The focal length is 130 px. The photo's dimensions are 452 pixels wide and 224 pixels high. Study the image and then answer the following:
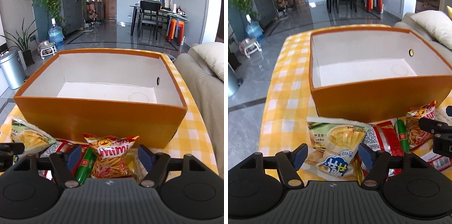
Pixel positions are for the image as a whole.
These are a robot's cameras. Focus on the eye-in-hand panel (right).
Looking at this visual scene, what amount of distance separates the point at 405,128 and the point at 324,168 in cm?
16.5

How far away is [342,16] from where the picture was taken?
6.433ft

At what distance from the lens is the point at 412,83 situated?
174mm

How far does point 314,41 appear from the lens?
29.3 centimetres

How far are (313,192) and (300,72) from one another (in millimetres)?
360

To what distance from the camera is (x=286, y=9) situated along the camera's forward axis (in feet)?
10.246

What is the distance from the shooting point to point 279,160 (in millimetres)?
80

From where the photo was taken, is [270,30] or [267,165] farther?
[270,30]

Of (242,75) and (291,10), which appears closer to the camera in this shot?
(242,75)

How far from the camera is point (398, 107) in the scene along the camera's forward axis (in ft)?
0.730

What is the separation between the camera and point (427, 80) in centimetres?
17.3

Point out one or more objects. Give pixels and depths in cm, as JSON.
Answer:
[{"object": "orange box", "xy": [382, 101], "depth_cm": 20.0}, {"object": "yellow checked tablecloth", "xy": [277, 96], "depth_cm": 30.9}, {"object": "red packet", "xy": [387, 138], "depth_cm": 20.4}, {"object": "pale potato chip bag", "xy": [337, 138], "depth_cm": 18.9}]

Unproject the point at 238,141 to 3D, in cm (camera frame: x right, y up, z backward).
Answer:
(-70.1, -20.3, -67.1)

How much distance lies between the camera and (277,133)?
0.251 meters

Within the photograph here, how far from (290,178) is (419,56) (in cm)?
39.9

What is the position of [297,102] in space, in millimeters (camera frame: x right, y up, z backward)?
(-100, 24, -296)

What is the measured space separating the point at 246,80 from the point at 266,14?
6.946 feet

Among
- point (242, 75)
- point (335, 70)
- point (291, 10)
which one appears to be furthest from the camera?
point (291, 10)
